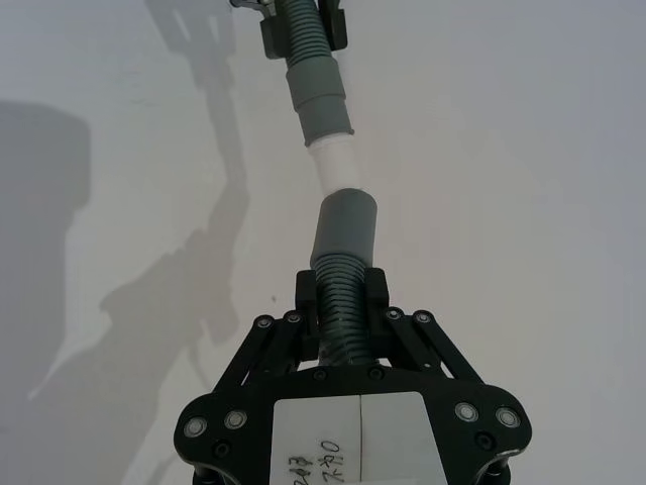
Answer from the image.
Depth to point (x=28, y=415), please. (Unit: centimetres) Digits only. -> 16.1
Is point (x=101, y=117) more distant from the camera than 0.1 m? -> yes
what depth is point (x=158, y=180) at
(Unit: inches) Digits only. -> 8.7
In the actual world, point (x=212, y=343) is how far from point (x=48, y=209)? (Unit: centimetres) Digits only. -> 11.0
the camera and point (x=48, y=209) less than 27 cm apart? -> yes
